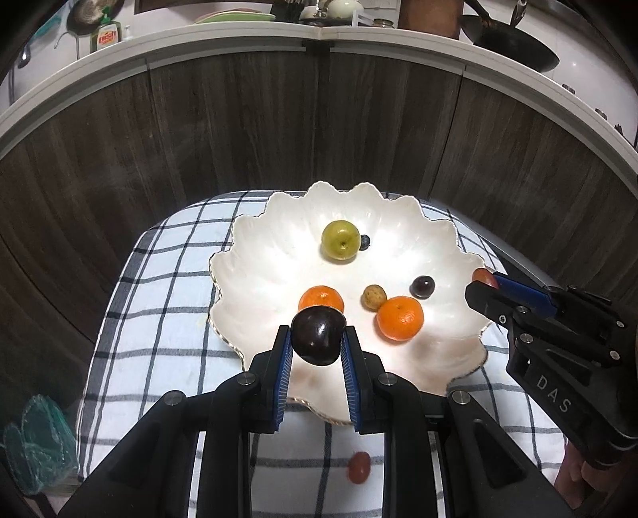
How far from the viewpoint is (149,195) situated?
40.6 centimetres

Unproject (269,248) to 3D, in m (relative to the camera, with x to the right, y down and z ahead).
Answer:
(-0.055, -0.027, 0.287)

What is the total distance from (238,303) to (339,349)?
0.141 meters

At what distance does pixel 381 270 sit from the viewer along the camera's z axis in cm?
30.2

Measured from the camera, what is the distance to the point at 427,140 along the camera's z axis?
1.483 feet

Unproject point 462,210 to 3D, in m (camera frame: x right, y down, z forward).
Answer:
(0.346, -0.141, 0.491)

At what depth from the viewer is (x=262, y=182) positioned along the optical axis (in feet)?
2.089

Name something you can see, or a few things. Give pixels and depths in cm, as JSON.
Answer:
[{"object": "dark plum", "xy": [318, 336], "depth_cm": 10.7}, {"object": "white scalloped dish", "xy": [247, 255], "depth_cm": 26.0}, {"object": "green fruit", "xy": [340, 240], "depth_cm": 28.0}, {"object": "dark grape", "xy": [423, 286], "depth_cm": 26.1}, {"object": "small brownish fruit", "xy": [374, 297], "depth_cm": 24.6}, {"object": "checked cloth", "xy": [160, 319], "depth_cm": 23.9}]

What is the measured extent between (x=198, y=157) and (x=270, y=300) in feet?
1.296

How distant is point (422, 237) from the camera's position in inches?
11.62

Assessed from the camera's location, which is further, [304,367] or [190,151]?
[190,151]

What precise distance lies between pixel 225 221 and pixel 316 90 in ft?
1.636

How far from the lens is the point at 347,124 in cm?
57.2

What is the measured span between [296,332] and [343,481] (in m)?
0.158

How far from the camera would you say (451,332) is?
0.732 feet

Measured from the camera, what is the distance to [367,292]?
0.251m

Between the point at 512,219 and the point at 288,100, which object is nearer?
the point at 512,219
